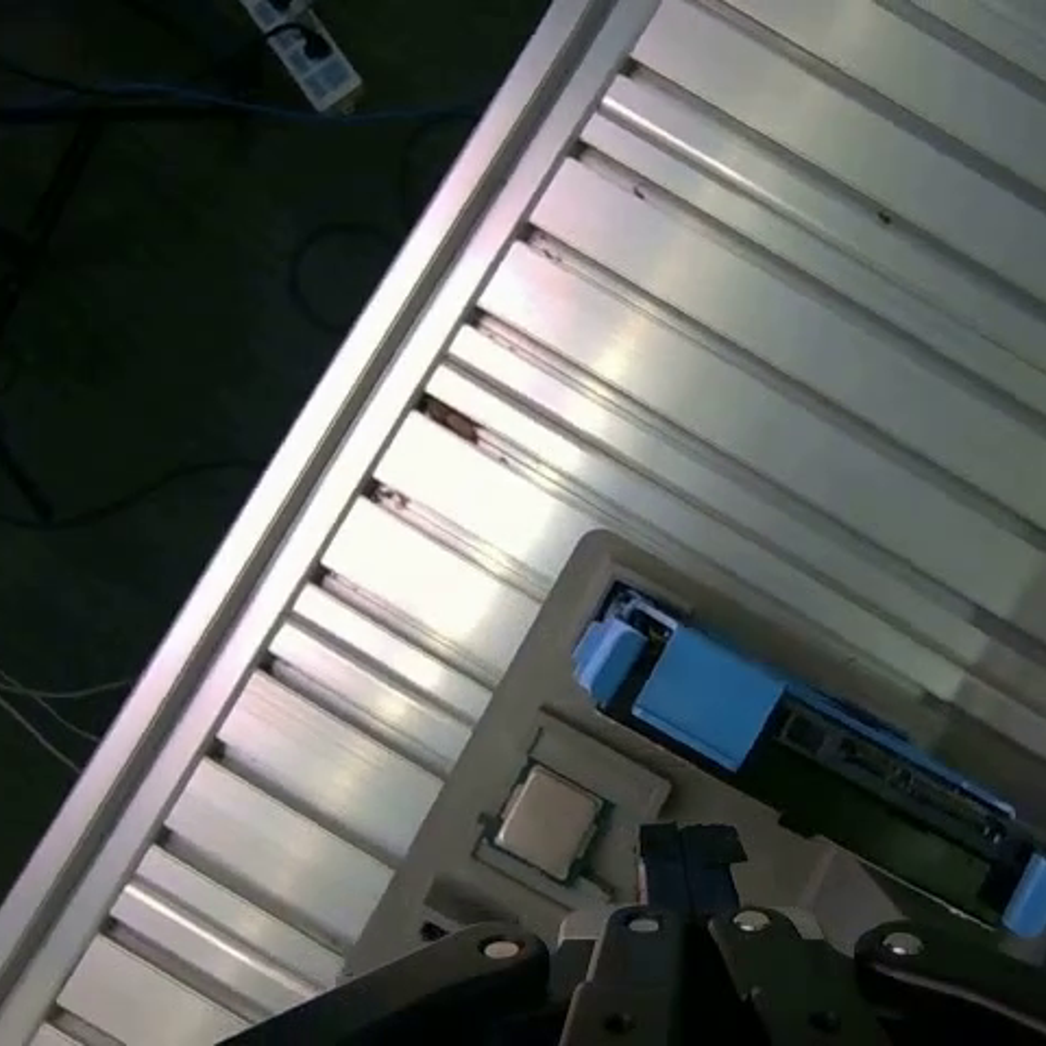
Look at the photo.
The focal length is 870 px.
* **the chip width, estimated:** 0.034 meters.
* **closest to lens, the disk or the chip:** The disk.
